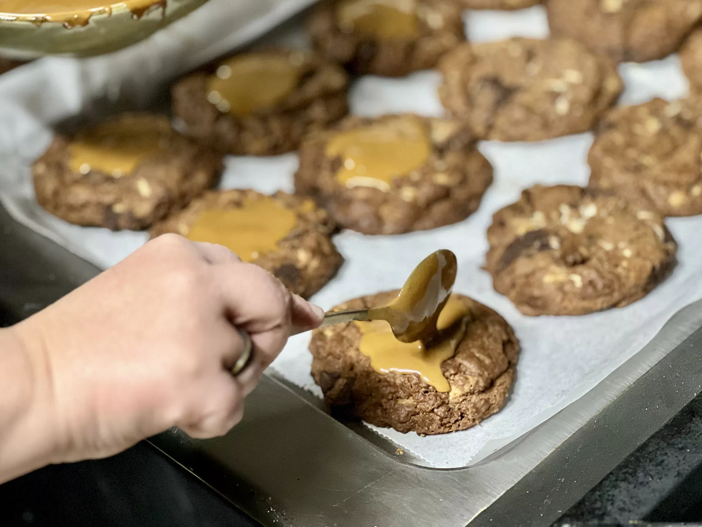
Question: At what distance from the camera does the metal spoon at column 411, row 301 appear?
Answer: 526 mm

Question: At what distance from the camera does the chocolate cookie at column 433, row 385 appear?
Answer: 549 mm

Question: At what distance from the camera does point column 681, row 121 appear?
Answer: 697 mm

